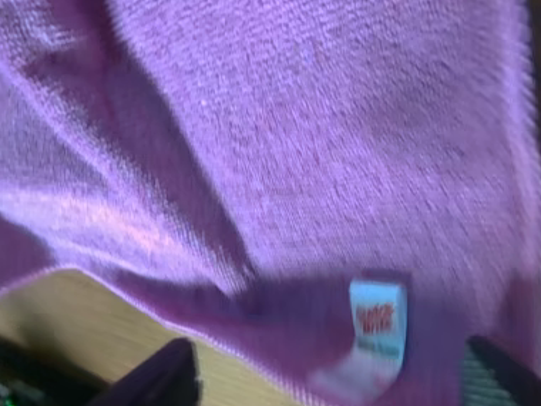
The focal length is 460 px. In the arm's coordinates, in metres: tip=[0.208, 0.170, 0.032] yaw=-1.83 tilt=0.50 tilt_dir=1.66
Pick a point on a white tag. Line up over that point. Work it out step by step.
White tag: at (353, 381)
Spot straight below the gripper: (393, 257)
Error right in the image: about -0.004 m
Error up in the image: about -0.037 m
Image right, in the arm's axes = (cos(yaw), sin(yaw)) = (cos(-1.83), sin(-1.83)) = (-0.256, -0.967)
Image up, in the arm's axes = (-sin(yaw), cos(yaw)) = (0.967, -0.256)
Move = error right * image right + error up * image up = -0.004 * (-0.256, -0.967) + (-0.037) * (0.967, -0.256) = (-0.035, 0.013) m
Target = tip + move = (0.208, 0.170) + (-0.035, 0.013) = (0.173, 0.183) m
Length of the move = sqrt((-0.035)^2 + 0.013^2) = 0.037 m
Lined up already (within 0.02 m)? 0.037 >= 0.02, so no
